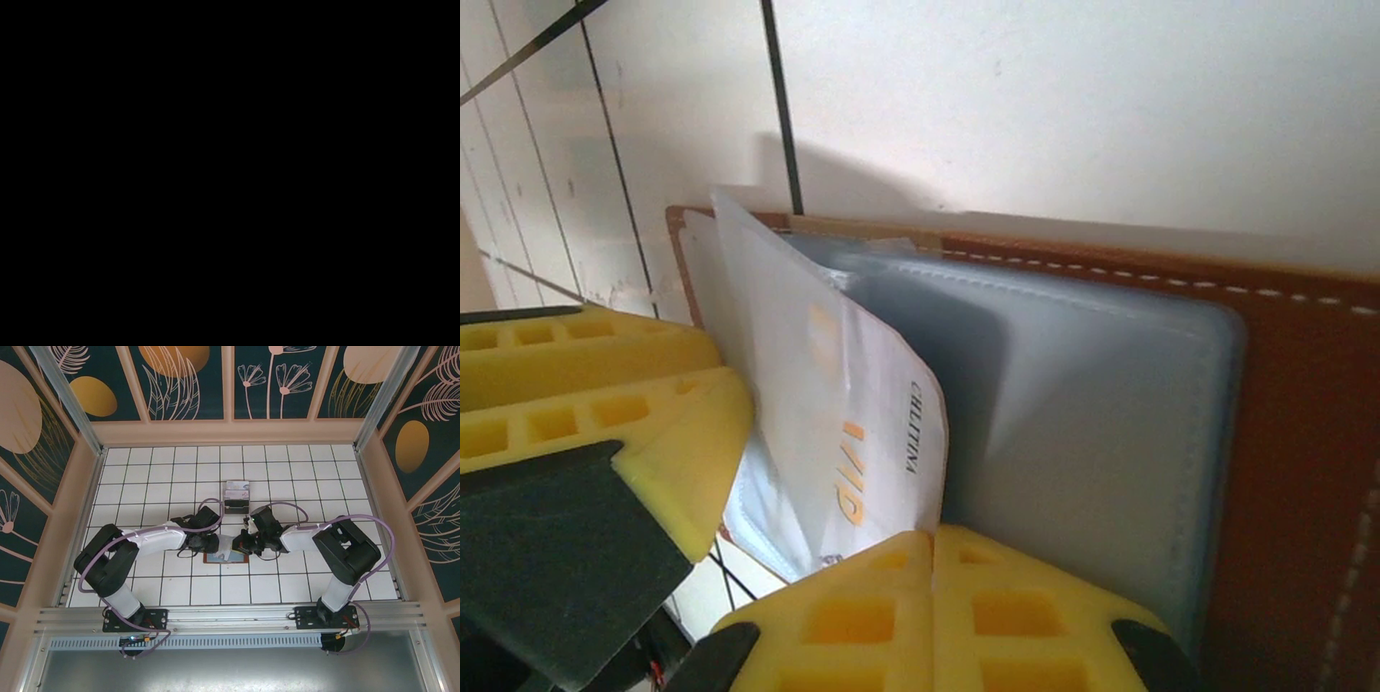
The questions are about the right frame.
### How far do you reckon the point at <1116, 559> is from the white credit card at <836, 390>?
Just about 5 cm.

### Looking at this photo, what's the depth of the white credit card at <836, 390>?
Somewhere near 10 cm.

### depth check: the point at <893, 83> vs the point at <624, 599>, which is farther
The farther one is the point at <624, 599>.

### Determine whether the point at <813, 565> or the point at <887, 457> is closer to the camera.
The point at <887, 457> is in front.

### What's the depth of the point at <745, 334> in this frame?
Roughly 13 cm.

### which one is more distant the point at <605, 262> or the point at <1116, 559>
That's the point at <605, 262>.

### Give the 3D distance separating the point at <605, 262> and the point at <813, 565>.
About 16 cm.

